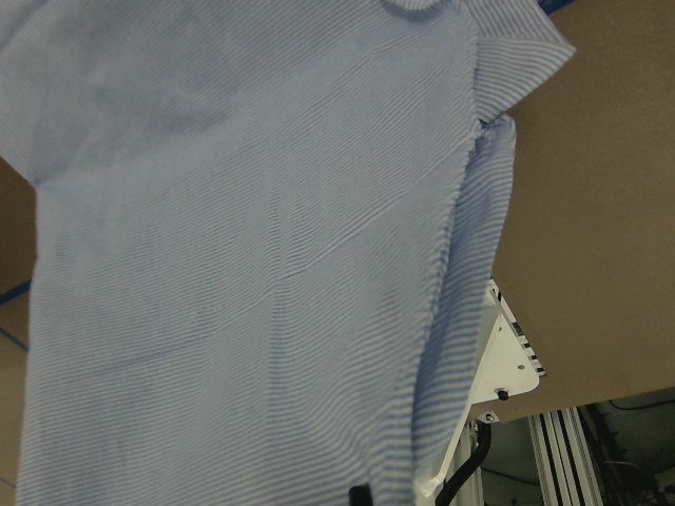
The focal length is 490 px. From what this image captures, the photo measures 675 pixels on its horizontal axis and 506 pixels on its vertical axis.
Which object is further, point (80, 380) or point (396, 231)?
point (80, 380)

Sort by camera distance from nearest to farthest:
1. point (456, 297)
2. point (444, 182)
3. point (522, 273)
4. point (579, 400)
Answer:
point (456, 297) < point (444, 182) < point (522, 273) < point (579, 400)

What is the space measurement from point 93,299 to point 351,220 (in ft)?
0.554

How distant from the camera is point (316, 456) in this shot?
168mm

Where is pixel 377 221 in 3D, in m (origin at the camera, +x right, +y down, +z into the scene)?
(0.018, -0.014, 0.227)

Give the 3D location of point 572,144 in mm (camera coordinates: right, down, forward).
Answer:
(160, -73, 335)

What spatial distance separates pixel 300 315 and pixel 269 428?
5.5 cm

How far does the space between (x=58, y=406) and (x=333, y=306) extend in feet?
0.550

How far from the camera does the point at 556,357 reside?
1.554 feet

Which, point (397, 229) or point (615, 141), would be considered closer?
point (397, 229)

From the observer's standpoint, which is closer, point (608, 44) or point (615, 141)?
point (608, 44)

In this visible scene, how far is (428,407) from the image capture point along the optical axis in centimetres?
15.7

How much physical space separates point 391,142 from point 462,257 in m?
0.082

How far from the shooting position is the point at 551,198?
0.364 metres

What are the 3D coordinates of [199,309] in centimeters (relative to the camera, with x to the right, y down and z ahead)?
(-7.8, 3.3, 27.5)

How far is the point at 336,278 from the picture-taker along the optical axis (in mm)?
224

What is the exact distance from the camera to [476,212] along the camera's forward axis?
7.78 inches

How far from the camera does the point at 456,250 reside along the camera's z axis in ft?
0.623

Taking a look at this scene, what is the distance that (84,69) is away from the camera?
310 mm

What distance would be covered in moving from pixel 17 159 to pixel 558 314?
463mm

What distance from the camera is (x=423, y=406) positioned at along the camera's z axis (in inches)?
6.19

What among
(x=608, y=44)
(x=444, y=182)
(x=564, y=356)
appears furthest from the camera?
(x=564, y=356)

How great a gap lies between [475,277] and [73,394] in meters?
0.223
